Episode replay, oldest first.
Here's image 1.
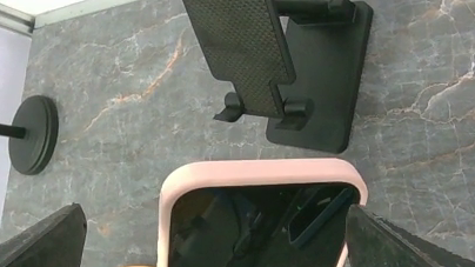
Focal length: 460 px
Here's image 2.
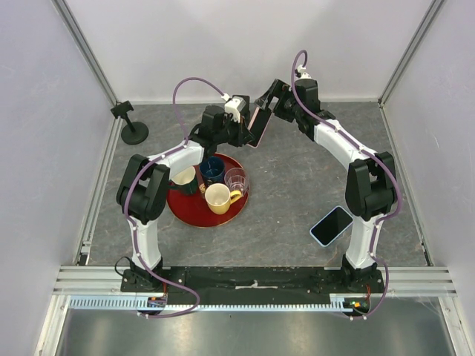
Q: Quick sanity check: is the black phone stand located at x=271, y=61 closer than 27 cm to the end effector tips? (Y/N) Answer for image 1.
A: Y.
